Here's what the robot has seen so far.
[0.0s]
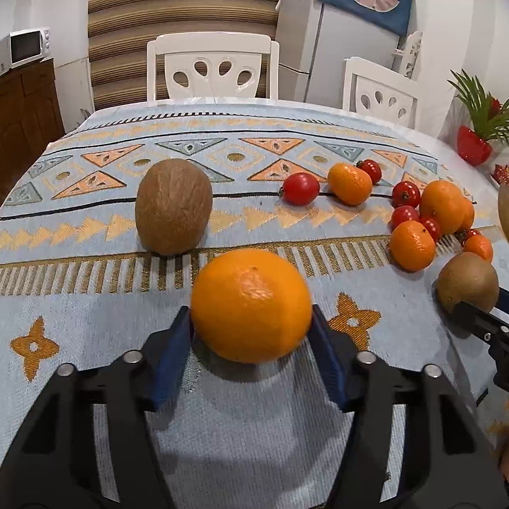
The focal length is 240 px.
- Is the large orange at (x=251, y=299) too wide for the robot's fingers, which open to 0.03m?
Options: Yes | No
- Yes
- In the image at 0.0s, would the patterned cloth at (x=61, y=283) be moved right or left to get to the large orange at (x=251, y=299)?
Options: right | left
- right
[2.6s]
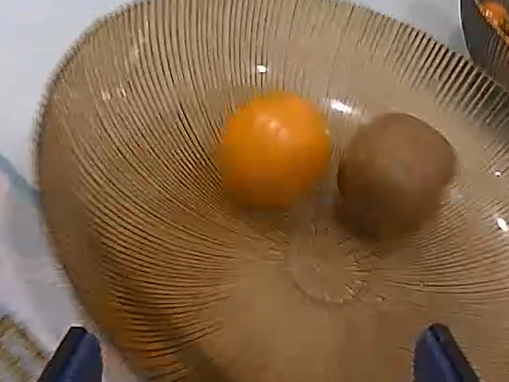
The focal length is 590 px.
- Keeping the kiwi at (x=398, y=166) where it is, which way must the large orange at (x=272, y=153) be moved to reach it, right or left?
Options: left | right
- right
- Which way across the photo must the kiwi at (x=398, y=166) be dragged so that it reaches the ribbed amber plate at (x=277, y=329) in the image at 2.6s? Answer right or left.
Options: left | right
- left
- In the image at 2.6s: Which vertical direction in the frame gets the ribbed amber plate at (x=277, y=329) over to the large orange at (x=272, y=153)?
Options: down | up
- up
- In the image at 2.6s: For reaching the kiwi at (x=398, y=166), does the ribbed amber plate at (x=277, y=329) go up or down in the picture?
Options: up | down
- up
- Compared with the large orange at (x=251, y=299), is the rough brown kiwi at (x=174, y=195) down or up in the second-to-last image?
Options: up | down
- up
